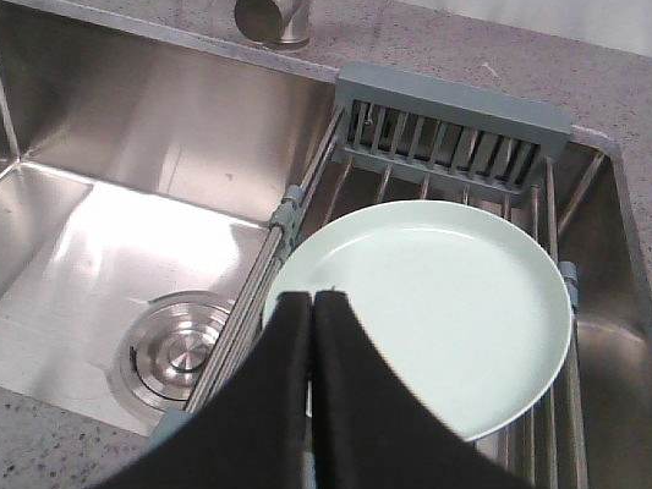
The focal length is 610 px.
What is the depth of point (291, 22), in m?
0.516
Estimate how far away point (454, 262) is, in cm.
41.0
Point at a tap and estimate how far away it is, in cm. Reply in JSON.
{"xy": [273, 7], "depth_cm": 47.3}
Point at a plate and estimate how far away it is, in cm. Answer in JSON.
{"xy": [458, 297], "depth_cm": 39.1}
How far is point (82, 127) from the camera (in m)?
0.635
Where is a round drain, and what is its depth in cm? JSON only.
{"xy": [170, 342], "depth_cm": 54.3}
